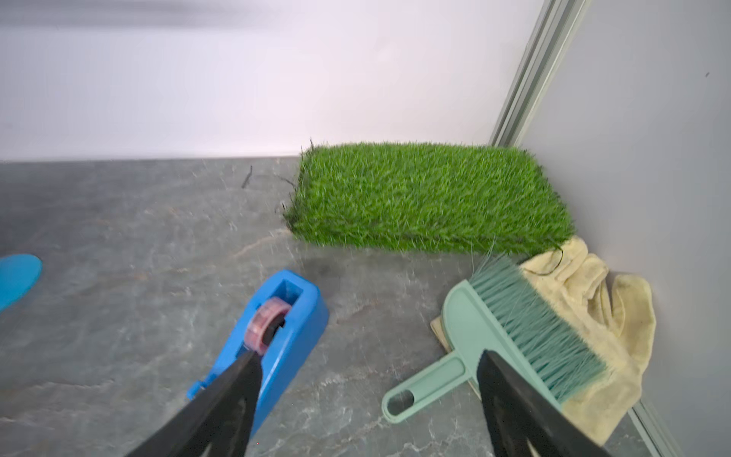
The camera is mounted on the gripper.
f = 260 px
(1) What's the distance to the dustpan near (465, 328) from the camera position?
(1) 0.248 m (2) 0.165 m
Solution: 1
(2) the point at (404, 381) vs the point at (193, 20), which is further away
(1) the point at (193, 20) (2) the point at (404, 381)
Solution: 1
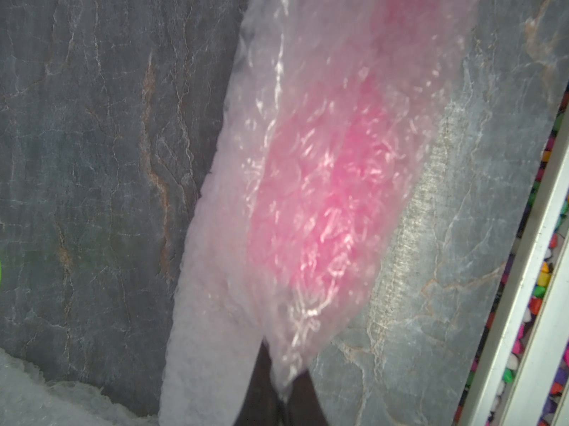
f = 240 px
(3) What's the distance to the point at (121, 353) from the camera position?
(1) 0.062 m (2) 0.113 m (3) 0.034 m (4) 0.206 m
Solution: 4
